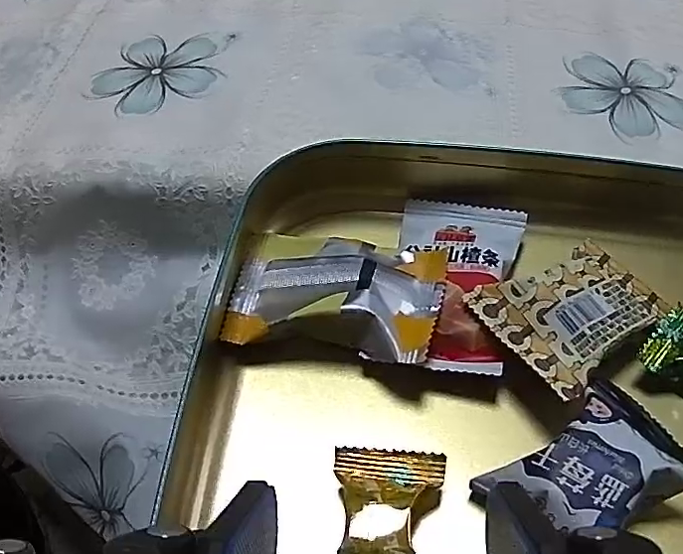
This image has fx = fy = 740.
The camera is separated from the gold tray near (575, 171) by 11 inches.
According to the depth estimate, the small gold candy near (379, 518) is 8 inches from the camera.
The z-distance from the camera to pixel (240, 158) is 13 inches.
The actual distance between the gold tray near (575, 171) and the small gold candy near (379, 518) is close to 6 inches.
